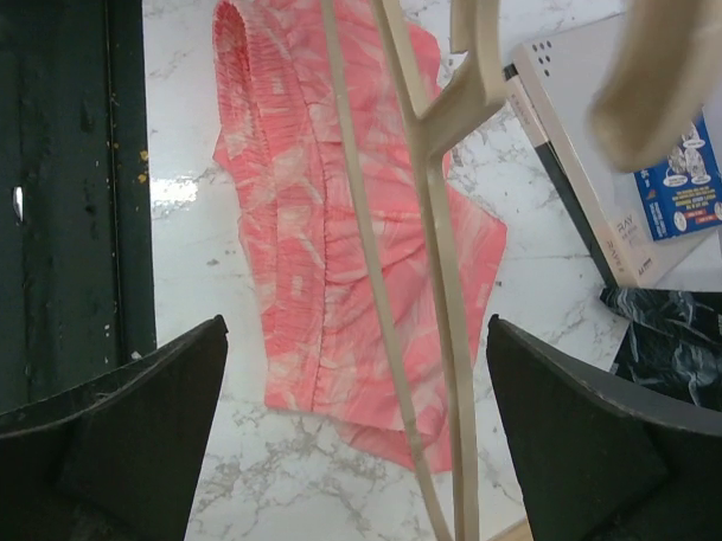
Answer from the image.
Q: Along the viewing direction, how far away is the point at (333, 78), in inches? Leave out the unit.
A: 15.9
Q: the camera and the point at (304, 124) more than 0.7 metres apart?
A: nope
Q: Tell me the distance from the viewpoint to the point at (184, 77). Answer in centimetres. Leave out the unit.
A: 40.2
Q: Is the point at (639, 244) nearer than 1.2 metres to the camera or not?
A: yep
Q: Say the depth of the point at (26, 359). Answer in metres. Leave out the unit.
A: 0.336
